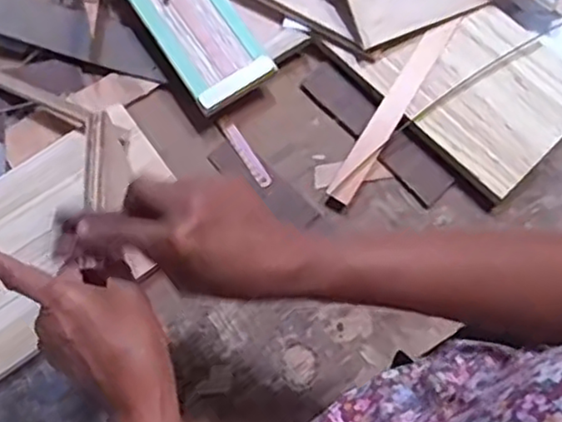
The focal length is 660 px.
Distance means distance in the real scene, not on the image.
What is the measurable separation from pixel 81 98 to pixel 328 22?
0.24 meters

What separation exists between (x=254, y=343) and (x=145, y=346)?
179mm

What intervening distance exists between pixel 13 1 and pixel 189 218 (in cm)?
35.5

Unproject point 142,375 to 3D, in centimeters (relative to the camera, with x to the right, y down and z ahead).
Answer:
(-8.1, 9.5, 39.0)

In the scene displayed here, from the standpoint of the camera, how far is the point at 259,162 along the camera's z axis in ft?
1.96

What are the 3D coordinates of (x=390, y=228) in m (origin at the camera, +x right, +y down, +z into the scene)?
(0.095, 0.014, 0.592)

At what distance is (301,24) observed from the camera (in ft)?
2.01

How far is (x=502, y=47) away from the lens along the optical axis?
24.38 inches

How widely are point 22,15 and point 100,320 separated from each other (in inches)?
13.94

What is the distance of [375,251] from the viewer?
1.368ft

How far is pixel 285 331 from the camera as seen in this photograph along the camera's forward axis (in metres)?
0.57

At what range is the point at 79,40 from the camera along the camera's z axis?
608mm

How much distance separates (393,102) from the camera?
0.60 m

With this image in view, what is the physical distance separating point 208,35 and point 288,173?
0.479 ft

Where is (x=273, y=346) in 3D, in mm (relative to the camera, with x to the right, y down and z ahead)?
(-7, 113, 564)

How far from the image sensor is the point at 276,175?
1.964 feet

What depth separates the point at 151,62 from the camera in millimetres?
615

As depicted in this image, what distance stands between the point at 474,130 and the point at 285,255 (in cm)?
26.9
